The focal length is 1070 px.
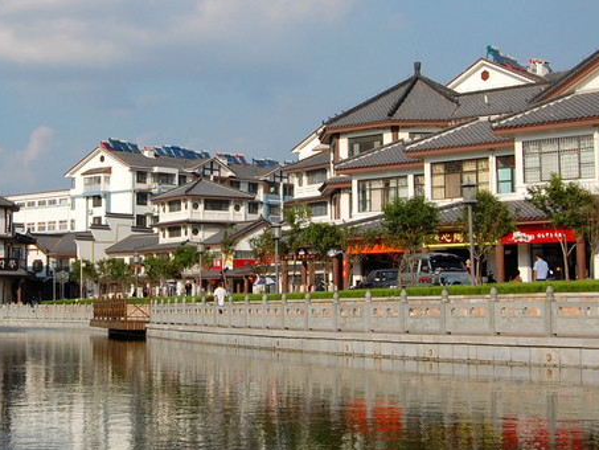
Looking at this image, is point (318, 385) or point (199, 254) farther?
point (199, 254)

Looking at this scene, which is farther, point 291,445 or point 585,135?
point 585,135

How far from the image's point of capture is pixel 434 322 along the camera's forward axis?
106 feet

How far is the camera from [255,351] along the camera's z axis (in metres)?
41.1

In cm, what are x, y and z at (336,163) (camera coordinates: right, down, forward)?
(205, -348, 6052)

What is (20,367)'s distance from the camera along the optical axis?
3445 centimetres

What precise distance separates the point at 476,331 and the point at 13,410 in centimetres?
1413

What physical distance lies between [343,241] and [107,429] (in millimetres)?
32909

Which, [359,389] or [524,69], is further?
[524,69]

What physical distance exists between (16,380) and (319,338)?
11835 mm

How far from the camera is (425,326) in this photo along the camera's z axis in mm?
32479

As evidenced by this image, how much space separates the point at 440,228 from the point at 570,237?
6.18 m

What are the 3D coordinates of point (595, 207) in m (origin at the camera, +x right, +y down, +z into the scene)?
(10.83, -0.70, 40.68)

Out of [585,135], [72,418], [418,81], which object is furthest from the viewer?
[418,81]

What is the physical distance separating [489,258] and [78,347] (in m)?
19.1

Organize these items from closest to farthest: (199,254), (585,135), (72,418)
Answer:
(72,418) → (585,135) → (199,254)

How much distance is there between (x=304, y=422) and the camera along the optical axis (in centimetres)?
1968

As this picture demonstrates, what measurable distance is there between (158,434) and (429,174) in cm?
3644

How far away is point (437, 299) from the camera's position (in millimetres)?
32521

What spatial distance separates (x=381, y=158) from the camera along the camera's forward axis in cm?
5568

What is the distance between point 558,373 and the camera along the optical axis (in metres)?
27.5

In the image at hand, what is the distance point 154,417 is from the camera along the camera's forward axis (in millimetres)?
20575

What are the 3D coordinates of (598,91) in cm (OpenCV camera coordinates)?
(1250, -563, 4625)
